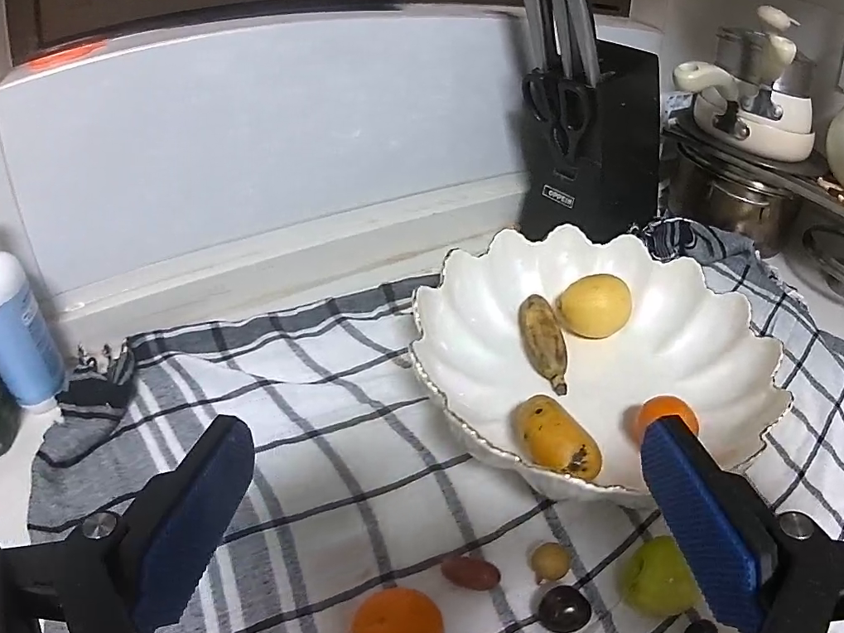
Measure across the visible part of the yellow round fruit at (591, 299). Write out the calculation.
Actual size ≈ 5.6 cm
Edge pixels: (581, 278), (610, 336)
Apparent size = √((610 − 581)² + (336 − 278)²) = 65 px
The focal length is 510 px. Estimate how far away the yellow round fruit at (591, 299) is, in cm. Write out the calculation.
Distance from the camera = focal length × actual size ÷ apparent size = 510 × 5.6 ÷ 65 = 43.9 cm
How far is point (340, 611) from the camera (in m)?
0.234
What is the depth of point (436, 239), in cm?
55.7
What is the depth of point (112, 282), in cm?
38.1
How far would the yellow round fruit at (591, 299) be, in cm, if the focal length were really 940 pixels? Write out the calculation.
Distance from the camera = focal length × actual size ÷ apparent size = 940 × 5.6 ÷ 65 = 81.0 cm
